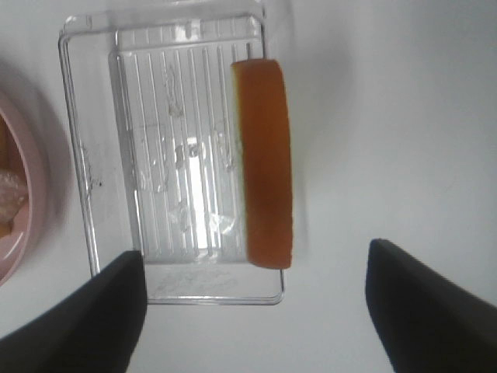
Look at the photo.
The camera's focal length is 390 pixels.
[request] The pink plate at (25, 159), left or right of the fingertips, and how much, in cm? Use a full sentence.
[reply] The lateral shift required before the jaws line up with the pink plate at (25, 159) is 15.8cm to the left.
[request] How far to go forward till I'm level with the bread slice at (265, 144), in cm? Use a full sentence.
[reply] To be level with the bread slice at (265, 144), the gripper must still advance 5.1cm.
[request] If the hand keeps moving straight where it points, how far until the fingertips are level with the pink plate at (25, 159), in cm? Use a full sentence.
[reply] The gripper's remaining advance to be level with the pink plate at (25, 159) is 17.0cm.
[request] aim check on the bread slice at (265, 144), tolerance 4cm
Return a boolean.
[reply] True
